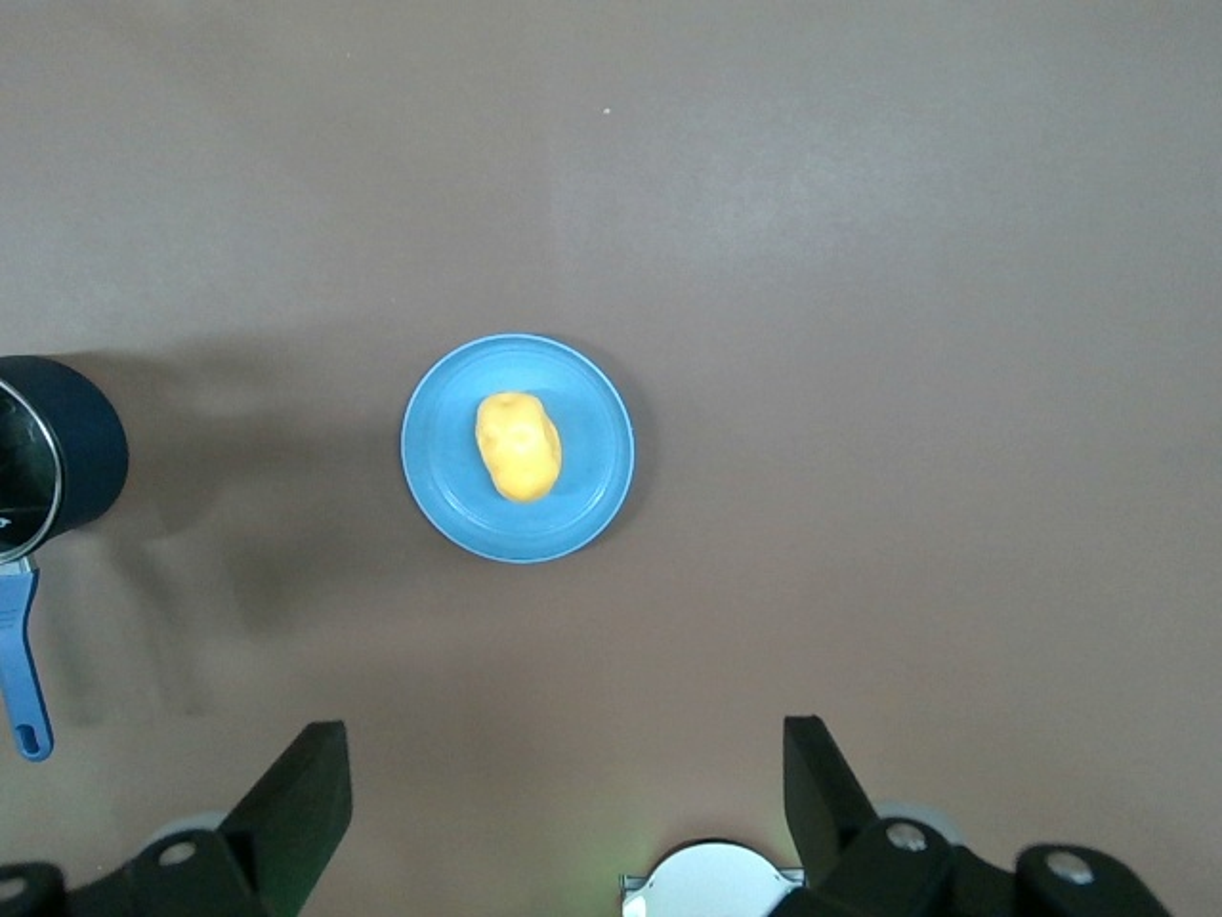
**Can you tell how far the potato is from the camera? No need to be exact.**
Somewhere near 57 cm.

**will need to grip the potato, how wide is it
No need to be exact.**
roughly 6 cm

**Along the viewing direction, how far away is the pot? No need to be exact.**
Roughly 59 cm from the viewpoint.

